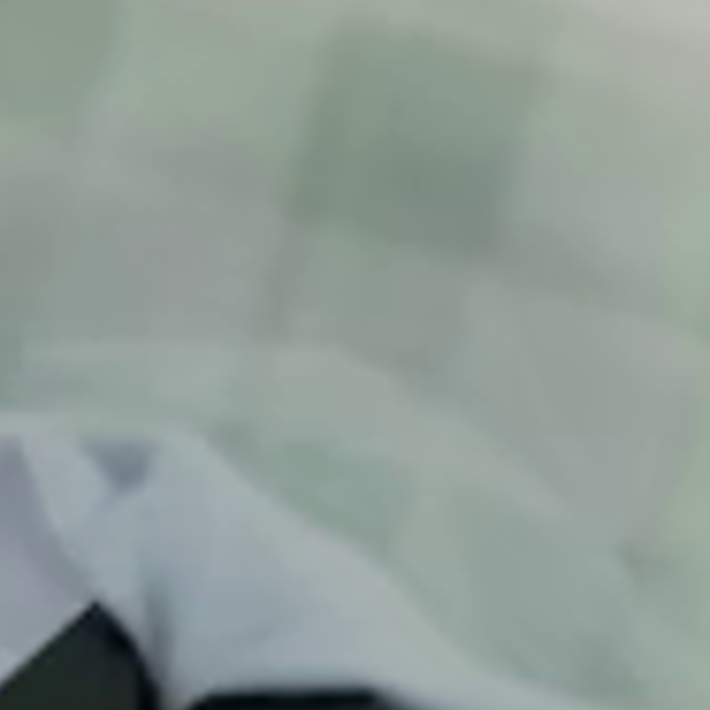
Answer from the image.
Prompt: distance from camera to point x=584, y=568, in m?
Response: Estimated at 0.322 metres.

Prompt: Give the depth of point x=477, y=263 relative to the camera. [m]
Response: 0.318 metres.

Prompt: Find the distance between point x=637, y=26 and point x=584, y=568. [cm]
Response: About 9.7 centimetres.

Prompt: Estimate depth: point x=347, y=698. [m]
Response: It's 0.158 metres away.

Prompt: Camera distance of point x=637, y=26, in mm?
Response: Estimated at 314 millimetres.

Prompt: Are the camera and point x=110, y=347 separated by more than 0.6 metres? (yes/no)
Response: no

